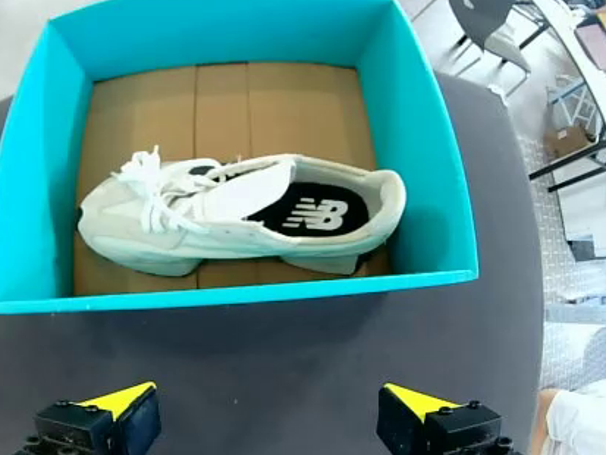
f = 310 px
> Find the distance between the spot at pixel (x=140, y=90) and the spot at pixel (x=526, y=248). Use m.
about 0.591 m
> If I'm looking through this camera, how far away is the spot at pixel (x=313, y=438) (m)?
about 0.284 m
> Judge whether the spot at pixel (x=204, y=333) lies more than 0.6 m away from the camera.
no
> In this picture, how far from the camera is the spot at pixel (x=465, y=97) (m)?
about 0.438 m
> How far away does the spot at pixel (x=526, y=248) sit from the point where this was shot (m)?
about 0.400 m
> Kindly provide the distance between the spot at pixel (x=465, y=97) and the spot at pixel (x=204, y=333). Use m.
about 0.523 m
